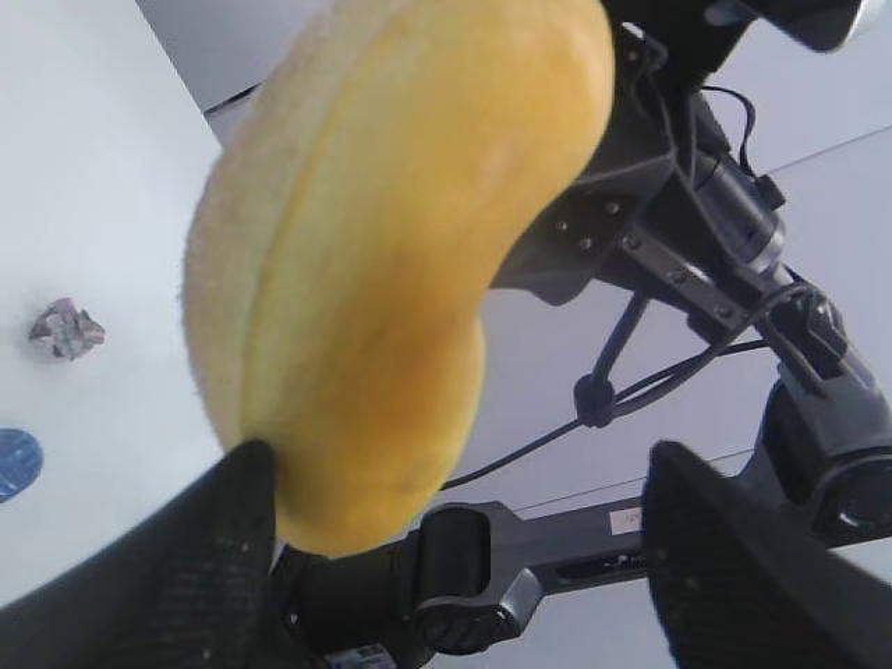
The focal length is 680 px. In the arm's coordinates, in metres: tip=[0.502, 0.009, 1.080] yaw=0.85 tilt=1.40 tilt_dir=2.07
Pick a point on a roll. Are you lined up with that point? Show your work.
Roll: pixel (406, 251)
Where the gripper would land if lowered vertically: (376, 514)
Gap right in the picture: about -0.044 m (measured parallel to the ground, though from here the point appears right of the landing spot)
Gap up in the picture: about 0.011 m
Picture right, in the arm's axes = (cos(yaw), sin(yaw)) = (cos(0.85), sin(0.85)) = (0.660, 0.751)
Picture up, in the arm's axes = (-sin(yaw), cos(yaw)) = (-0.751, 0.660)
Move = gap right * picture right + gap up * picture up = -0.044 * (0.660, 0.751) + 0.011 * (-0.751, 0.660) = (-0.037, -0.026) m
Target = tip + move = (0.502, 0.009) + (-0.037, -0.026) = (0.465, -0.017) m
Distance to move = sqrt((-0.037)^2 + (-0.026)^2) = 0.045 m
Lined up (within 0.02 m)? 0.045 >= 0.02, so no
